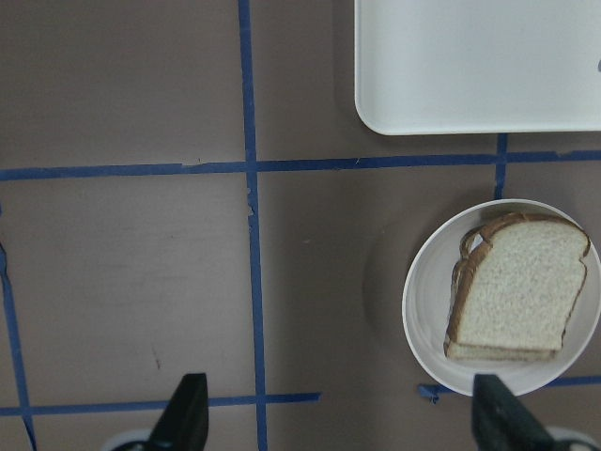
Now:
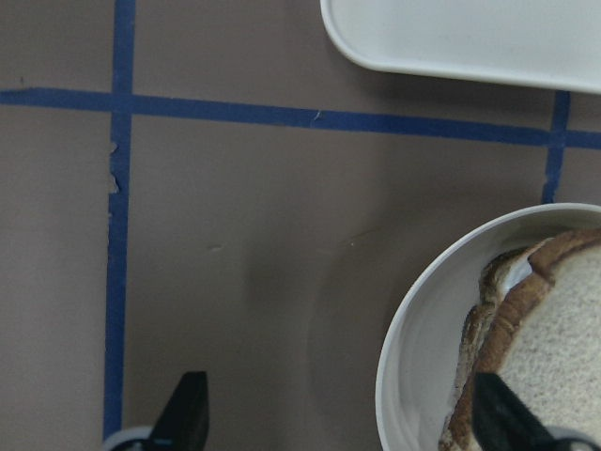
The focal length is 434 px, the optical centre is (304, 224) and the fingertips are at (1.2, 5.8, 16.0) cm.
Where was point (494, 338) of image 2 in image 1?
[465, 278]
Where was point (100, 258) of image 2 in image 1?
[246, 250]
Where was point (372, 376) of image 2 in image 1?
[401, 308]
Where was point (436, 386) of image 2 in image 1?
[439, 310]
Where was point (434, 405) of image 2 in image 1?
[439, 321]
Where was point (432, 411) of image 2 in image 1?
[438, 325]
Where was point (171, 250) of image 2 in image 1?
[283, 243]
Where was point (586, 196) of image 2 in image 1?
[521, 190]
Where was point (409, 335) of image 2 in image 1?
[420, 281]
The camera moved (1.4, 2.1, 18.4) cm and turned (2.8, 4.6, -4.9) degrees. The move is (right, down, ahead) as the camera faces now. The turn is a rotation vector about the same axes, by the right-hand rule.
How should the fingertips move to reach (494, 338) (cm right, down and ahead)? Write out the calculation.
Match in image 1: (465, 278)
Lens distortion: small
Corrected for the turn = (465, 278) rotated by (-2.8, -4.6, 4.9) degrees = (422, 310)
Parallax in x = 422 - 494 = -72 px
Pixels from centre = 422 - 304 = 118 px
Depth = (focal length · move right - pixels from centre · move ahead) / parallax = (434 · 1.4 - 118 · 18.4) / (-72) = (607.6 - 2171.2) / (-72) = -1563.6 / (-72) = 21.7 cm
Right of the camera = (x - centre x) · depth / focal length = (494 - 304) · 21.7 / 434 = 9.5 cm
Down from the camera = (y - centre y) · depth / focal length = (338 - 224) · 21.7 / 434 = 5.7 cm
From the fingertips = (right, down, depth) - fingertips = (9.5, 5.7, 21.7) - (1.2, 5.8, 16.0) = (8.3, -0.1, 5.7) cm
Is that point where the fingertips would close? no
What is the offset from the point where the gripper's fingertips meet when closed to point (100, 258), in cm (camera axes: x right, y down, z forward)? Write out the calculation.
Match in image 1: (246, 250)
Lens distortion: small
Corrected for the turn = (246, 250) rotated by (-2.8, -4.6, 4.9) degrees = (207, 265)
Parallax in x = 207 - 100 = 107 px
Pixels from centre = 207 - 304 = -97 px
Depth = (focal length · move right - pixels from centre · move ahead) / parallax = (434 · 1.4 - (-97) · 18.4) / 107 = (607.6 - (-1784.8)) / 107 = 2392.4 / 107 = 22.4 cm
Right of the camera = (x - centre x) · depth / focal length = (100 - 304) · 22.4 / 434 = -10.5 cm
Down from the camera = (y - centre y) · depth / focal length = (258 - 224) · 22.4 / 434 = 1.8 cm
From the fingertips = (right, down, depth) - fingertips = (-10.5, 1.8, 22.4) - (1.2, 5.8, 16.0) = (-11.7, -4.0, 6.4) cm
Is that point where the fingertips would close? no
